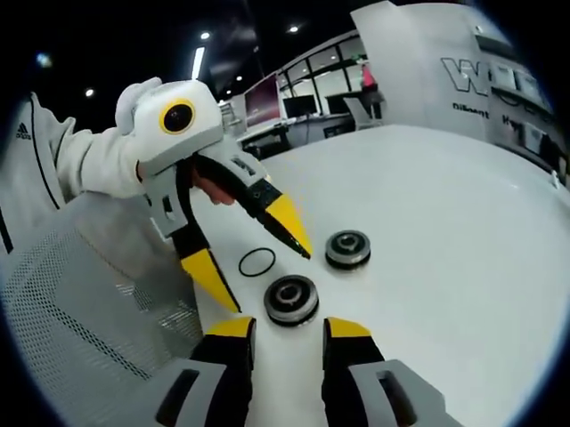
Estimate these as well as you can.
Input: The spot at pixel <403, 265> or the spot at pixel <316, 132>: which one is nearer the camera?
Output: The spot at pixel <403, 265>
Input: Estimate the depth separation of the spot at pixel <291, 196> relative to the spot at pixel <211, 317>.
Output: About 17.1 centimetres
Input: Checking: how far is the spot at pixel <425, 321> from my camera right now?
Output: About 9.7 centimetres
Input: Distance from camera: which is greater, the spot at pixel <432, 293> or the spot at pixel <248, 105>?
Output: The spot at pixel <248, 105>
